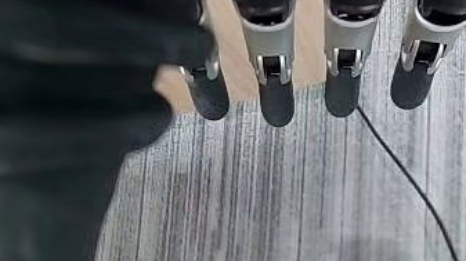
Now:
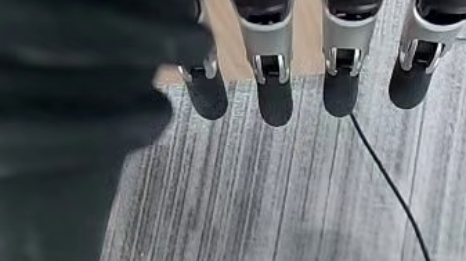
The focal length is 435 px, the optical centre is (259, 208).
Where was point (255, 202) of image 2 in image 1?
[273, 215]
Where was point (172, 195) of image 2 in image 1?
[194, 220]
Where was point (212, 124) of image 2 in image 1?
[224, 145]
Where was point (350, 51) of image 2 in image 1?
on the gripper
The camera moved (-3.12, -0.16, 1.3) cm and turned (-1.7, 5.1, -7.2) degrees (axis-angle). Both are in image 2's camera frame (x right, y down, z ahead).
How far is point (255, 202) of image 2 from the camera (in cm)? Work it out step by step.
Match in image 1: (273, 215)
Lens distortion: small
Corrected for the turn = (273, 215) rotated by (1.7, -5.1, 7.2) degrees = (234, 201)
Shift in x = 234 - 255 = -21 px
Pixels from centre = 234 - 259 = -25 px
Depth = (focal length * move right - pixels from centre * move ahead) / shift = (435 * (-3.12) - (-25) * 1.3) / (-21) = (-1357.2 - (-32.5)) / (-21) = -1324.7 / (-21) = 63.1 cm
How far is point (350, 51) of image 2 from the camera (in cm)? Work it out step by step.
Match in image 1: it moves with the camera, so can't triangulate
Depth: about 14.7 cm
